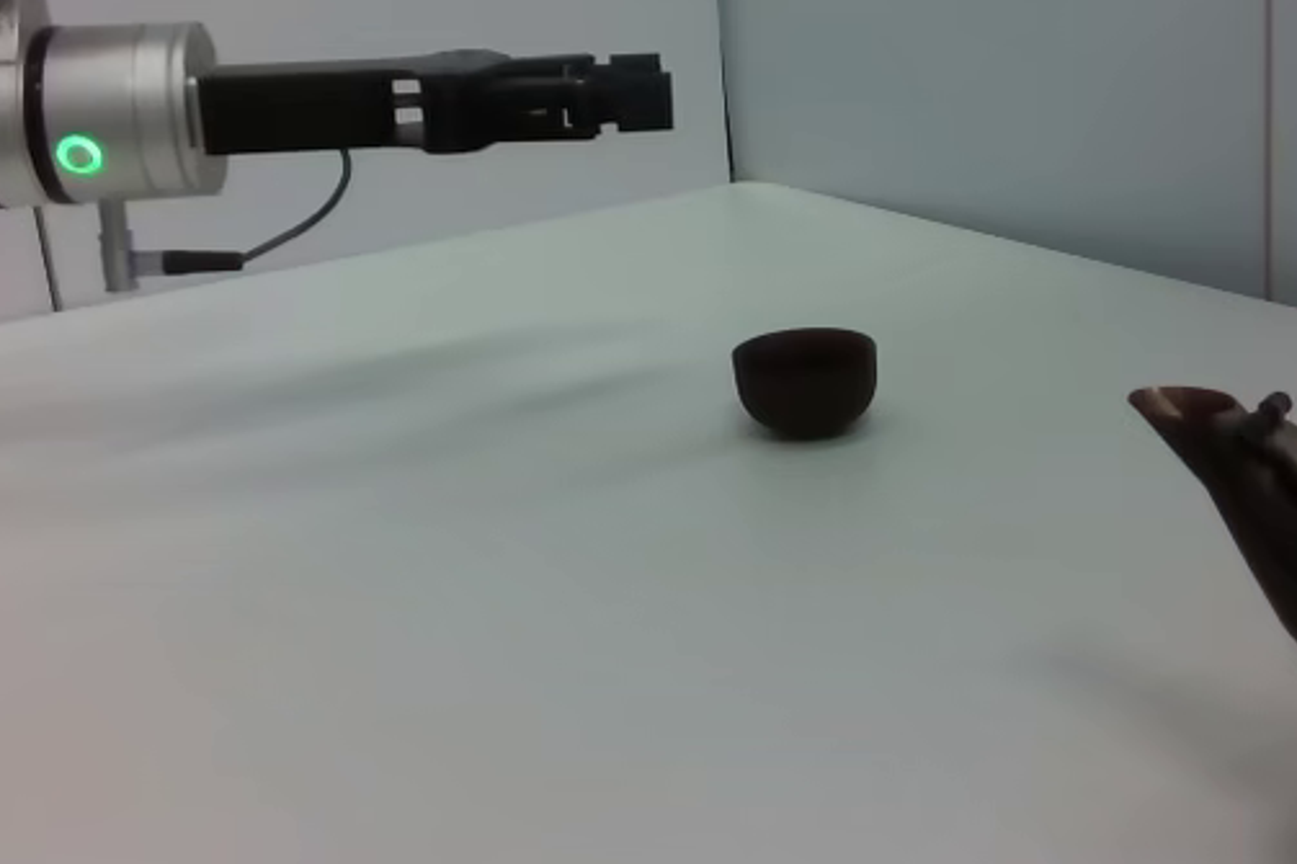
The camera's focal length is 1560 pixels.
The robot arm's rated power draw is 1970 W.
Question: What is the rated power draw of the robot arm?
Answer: 1970 W

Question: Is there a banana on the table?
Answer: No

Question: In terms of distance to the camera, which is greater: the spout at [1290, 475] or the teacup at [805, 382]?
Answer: the teacup

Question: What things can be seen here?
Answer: robot arm, small dark cup, dark spout-like object, table, walls

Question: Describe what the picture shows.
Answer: A small dark cup sits on a pale table, with a silver and black robot arm at the upper left and part of a dark, spout-like object at the right edge.

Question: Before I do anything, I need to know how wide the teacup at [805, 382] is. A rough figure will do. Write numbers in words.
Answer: five centimetres

